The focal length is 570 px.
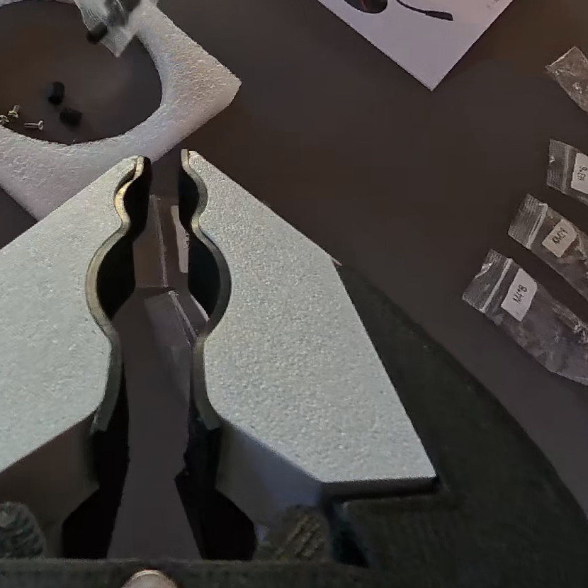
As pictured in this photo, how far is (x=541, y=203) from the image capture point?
0.33 metres

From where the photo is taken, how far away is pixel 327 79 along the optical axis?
0.30 m

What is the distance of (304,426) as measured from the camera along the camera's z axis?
2.95 inches

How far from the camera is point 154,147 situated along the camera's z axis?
21.8 cm

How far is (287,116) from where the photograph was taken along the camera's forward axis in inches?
10.80
